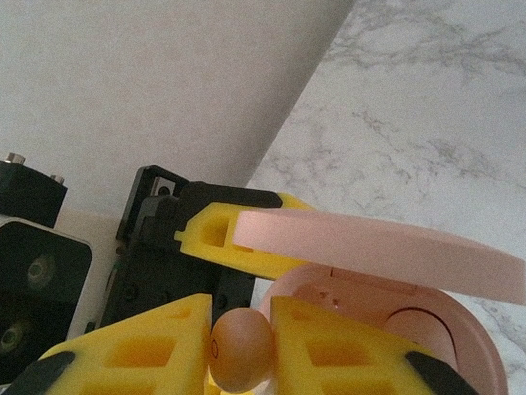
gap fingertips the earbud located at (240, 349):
0.01 m
